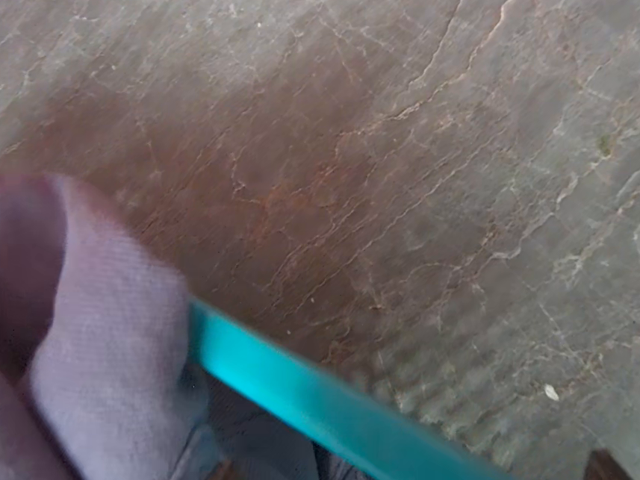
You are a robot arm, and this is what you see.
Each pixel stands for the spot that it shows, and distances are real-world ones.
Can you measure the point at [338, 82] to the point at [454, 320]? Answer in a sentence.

The straight-line distance between the point at [338, 82] and the point at [454, 320] is 13.1 centimeters.

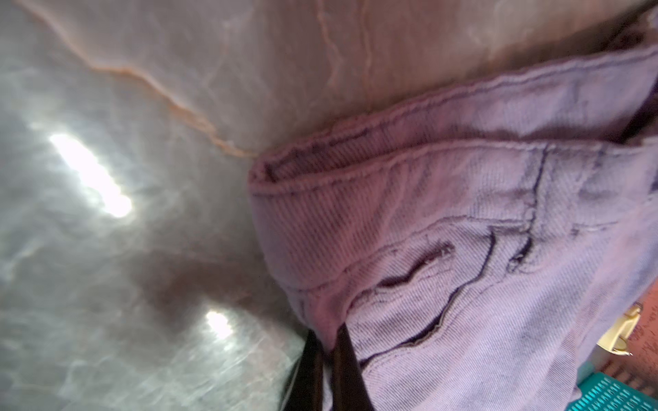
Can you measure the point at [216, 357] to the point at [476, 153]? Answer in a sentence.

The straight-line distance between the point at [216, 357] and the point at [476, 153] is 11.3 centimeters.

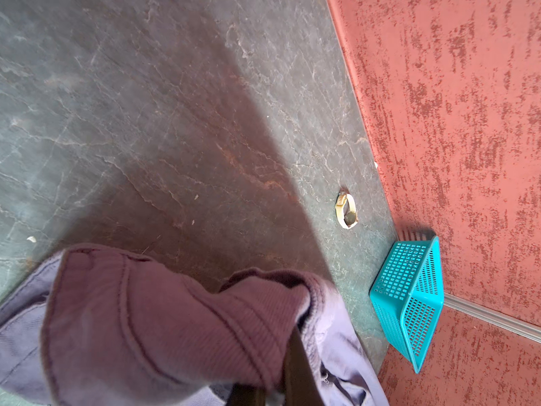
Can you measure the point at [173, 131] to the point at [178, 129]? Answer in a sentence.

The straight-line distance between the point at [173, 131] and the point at [178, 129] is 0.6 centimeters.

